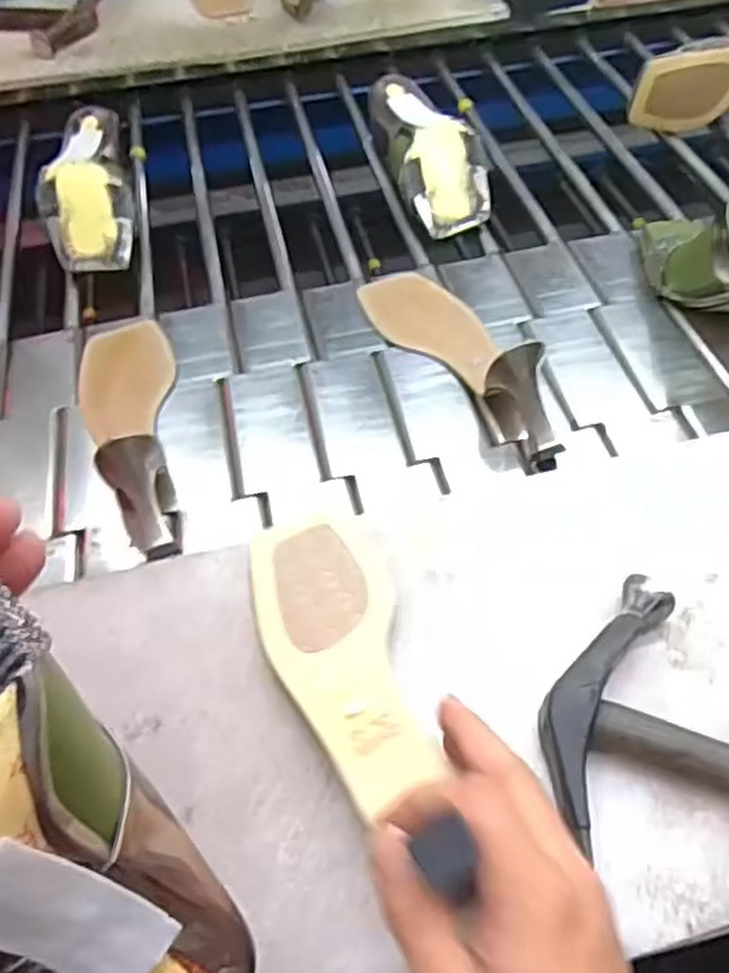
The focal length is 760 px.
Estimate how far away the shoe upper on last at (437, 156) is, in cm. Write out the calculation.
Endpoints: (392, 74), (460, 234)
True size ≈ 17.5 cm
Size in the image = sqrt((460 - 392)^2 + (234 - 74)^2) = 174 px
Depth = focal length * true size / size in the image = 760 * 17.5 / 174 = 76.4 cm
